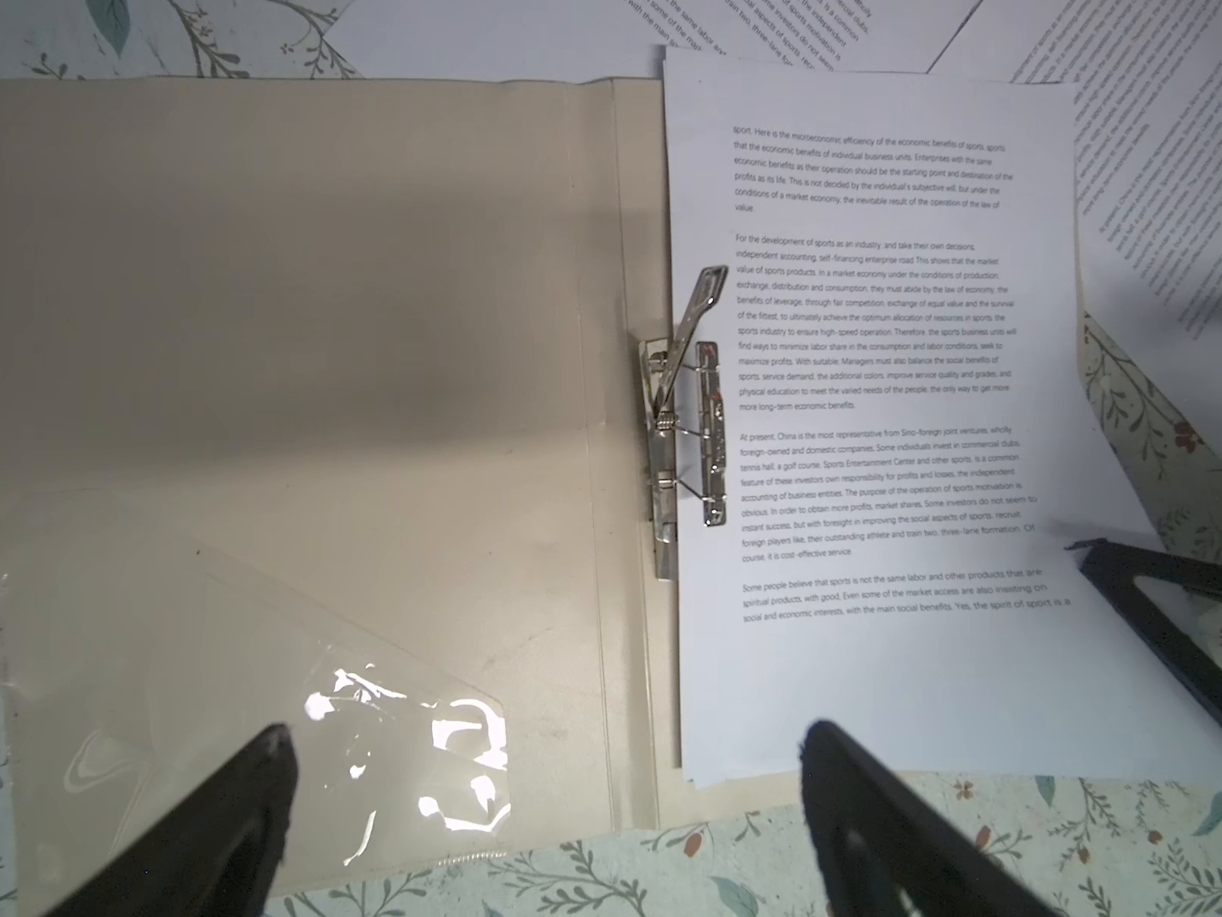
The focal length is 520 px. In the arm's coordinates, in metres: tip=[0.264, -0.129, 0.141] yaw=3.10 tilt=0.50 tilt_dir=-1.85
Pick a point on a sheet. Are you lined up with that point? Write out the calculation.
Sheet: at (885, 600)
Spot straight below the gripper: (505, 590)
Error right in the picture ≈ 0.181 m
Error up in the picture ≈ -0.010 m
Picture right, in the arm's axes = (cos(yaw), sin(yaw)) = (cos(3.10), sin(3.10)) = (-0.999, 0.042)
Picture up, in the arm's axes = (-sin(yaw), cos(yaw)) = (-0.042, -0.999)
Move = error right × picture right + error up × picture up = 0.181 × (-0.999, 0.042) + (-0.010) × (-0.042, -0.999) = (-0.180, 0.018) m
New position = tip + move = (0.264, -0.129) + (-0.180, 0.018) = (0.084, -0.111) m
Distance to move = √((-0.180)² + 0.018²) = 0.181 m
Lined up (within 0.02 m)? 0.181 ≥ 0.02, so no
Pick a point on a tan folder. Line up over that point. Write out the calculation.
Tan folder: at (315, 300)
Spot straight below the gripper: (505, 590)
Error right in the picture ≈ -0.077 m
Error up in the picture ≈ 0.113 m
Picture right, in the arm's axes = (cos(yaw), sin(yaw)) = (cos(3.10), sin(3.10)) = (-0.999, 0.042)
Picture up, in the arm's axes = (-sin(yaw), cos(yaw)) = (-0.042, -0.999)
Move = error right × picture right + error up × picture up = -0.077 × (-0.999, 0.042) + 0.113 × (-0.042, -0.999) = (0.072, -0.116) m
New position = tip + move = (0.264, -0.129) + (0.072, -0.116) = (0.336, -0.245) m
Distance to move = √(0.072² + (-0.116)²) = 0.137 m
Lined up already (within 0.02 m)? 0.137 ≥ 0.02, so no
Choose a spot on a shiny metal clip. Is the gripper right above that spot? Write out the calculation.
Shiny metal clip: at (661, 354)
Spot straight below the gripper: (505, 590)
Error right in the picture ≈ 0.070 m
Error up in the picture ≈ 0.095 m
Picture right, in the arm's axes = (cos(yaw), sin(yaw)) = (cos(3.10), sin(3.10)) = (-0.999, 0.042)
Picture up, in the arm's axes = (-sin(yaw), cos(yaw)) = (-0.042, -0.999)
Move = error right × picture right + error up × picture up = 0.070 × (-0.999, 0.042) + 0.095 × (-0.042, -0.999) = (-0.074, -0.092) m
New position = tip + move = (0.264, -0.129) + (-0.074, -0.092) = (0.190, -0.221) m
Distance to move = √((-0.074)² + (-0.092)²) = 0.118 m
Lined up (within 0.02 m)? 0.118 ≥ 0.02, so no
